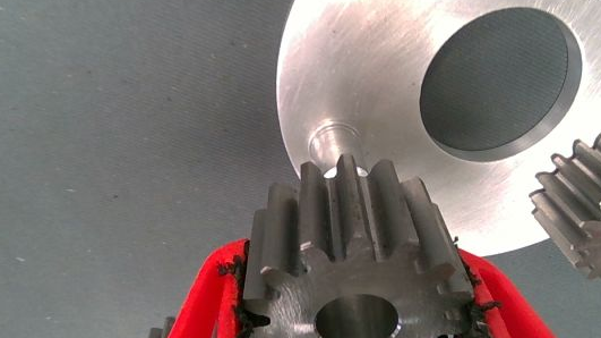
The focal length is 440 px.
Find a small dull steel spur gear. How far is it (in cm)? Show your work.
Location: (358, 280)
Edge pixels: (243, 298), (454, 246)
Size in the image = sqrt((454 - 243)^2 + (298 - 246)^2) = 217 px
Real size ≈ 3.7 cm
Distance = focal length * real size / size in the image = 440 * 3.7 / 217 = 7.5 cm
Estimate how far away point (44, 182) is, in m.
0.149
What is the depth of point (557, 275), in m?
0.197
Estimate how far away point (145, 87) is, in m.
0.136
